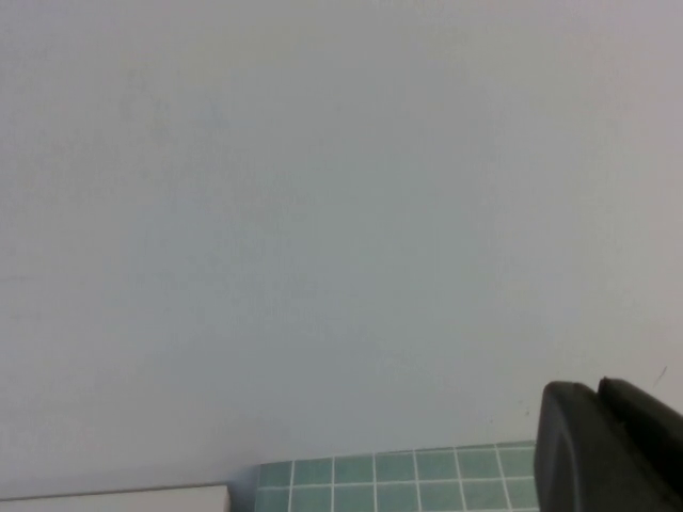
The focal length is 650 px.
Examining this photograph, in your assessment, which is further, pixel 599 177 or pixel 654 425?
pixel 599 177

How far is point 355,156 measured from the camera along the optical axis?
0.534m

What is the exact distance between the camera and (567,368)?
69.8 cm

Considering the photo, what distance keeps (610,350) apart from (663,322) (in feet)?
0.190

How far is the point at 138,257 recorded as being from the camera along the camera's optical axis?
0.594 meters

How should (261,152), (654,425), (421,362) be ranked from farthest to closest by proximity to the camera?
(421,362) > (261,152) > (654,425)

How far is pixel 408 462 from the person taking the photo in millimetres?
779

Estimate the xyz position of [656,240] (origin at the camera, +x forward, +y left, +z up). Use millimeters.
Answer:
(601, -288, 21)

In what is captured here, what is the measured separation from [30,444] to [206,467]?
198 millimetres

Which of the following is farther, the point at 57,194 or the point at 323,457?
the point at 323,457

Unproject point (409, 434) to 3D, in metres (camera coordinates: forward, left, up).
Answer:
(0.758, -0.077, -0.200)

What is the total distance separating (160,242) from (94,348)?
154 mm

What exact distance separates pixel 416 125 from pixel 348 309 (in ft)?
0.672

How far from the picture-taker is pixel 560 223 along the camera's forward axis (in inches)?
23.09

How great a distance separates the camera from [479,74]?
0.494 metres

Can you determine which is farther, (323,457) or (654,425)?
(323,457)

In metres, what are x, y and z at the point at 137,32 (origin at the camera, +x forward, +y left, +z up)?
(0.463, 0.146, 0.163)

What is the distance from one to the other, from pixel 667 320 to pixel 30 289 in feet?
2.038

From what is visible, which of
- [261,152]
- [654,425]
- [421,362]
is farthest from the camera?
[421,362]

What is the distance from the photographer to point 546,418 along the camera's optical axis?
112 mm

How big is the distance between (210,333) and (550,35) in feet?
1.347

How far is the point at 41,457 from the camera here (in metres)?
0.753

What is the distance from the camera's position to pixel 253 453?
0.772m
